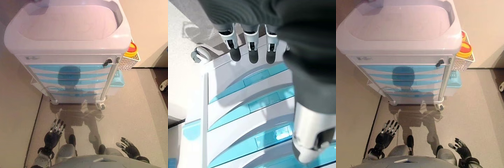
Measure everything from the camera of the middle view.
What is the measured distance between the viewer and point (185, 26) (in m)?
0.670

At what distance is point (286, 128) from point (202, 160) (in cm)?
26.7

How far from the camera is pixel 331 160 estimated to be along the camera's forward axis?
8.49 inches

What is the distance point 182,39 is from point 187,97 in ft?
1.679

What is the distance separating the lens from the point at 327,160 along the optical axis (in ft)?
0.714

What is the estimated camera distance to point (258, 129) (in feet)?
1.041

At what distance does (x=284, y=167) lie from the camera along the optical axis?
240 mm

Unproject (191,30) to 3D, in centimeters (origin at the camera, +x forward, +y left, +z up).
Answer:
(68.4, 31.9, 28.5)

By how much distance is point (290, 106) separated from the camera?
0.322 metres

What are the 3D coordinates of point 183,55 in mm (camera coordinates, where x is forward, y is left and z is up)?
(777, 418, 172)

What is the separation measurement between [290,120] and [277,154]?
0.087 m

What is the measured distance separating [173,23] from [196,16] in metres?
0.121

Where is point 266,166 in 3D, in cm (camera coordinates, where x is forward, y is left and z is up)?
(25.5, -3.3, -18.8)

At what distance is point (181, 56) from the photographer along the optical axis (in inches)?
30.59

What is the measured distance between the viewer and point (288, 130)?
28.2cm

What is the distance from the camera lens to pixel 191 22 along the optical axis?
66.0 cm
